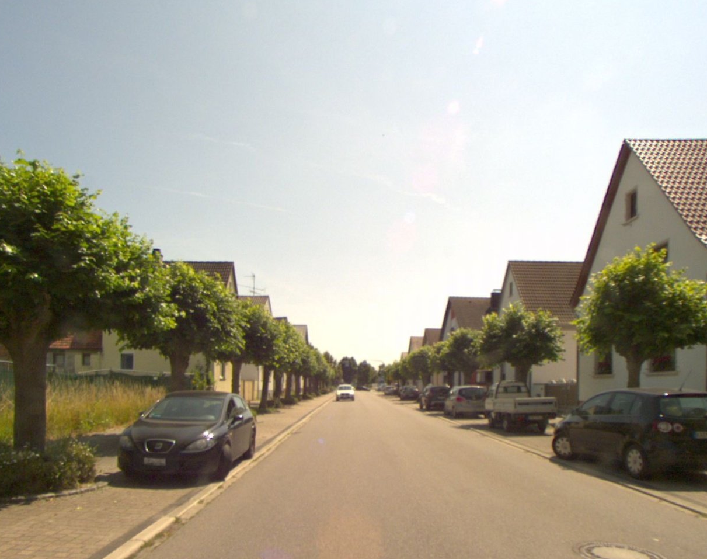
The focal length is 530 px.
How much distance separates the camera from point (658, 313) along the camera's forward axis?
482 inches

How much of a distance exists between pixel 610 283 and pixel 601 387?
10.2 m

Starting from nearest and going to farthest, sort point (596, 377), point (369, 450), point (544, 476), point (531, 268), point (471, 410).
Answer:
point (544, 476)
point (369, 450)
point (596, 377)
point (471, 410)
point (531, 268)

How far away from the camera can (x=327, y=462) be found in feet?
36.2

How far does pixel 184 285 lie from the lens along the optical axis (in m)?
13.5

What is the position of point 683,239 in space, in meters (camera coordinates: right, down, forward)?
(10.06, -1.06, 17.04)

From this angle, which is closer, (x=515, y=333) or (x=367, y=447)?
(x=367, y=447)

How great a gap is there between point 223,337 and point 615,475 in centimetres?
956

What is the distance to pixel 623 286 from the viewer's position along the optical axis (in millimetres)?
12967

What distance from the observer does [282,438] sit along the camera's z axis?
16211mm

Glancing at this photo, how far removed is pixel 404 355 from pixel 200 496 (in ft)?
171

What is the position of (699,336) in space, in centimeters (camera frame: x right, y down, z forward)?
(769, 132, 1199)

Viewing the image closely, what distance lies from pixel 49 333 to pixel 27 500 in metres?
2.46

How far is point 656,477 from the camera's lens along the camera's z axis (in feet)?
27.4

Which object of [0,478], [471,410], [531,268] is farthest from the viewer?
[531,268]

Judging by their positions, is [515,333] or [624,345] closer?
[624,345]

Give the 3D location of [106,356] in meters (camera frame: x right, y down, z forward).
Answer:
(-14.49, 4.55, 30.46)

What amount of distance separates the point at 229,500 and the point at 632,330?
10.4 m

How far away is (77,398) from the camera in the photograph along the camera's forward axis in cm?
1520

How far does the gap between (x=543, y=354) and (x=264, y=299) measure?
33.0 m

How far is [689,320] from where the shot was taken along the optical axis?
1211cm

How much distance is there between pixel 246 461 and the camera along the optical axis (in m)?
10.8

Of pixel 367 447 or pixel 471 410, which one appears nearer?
pixel 367 447
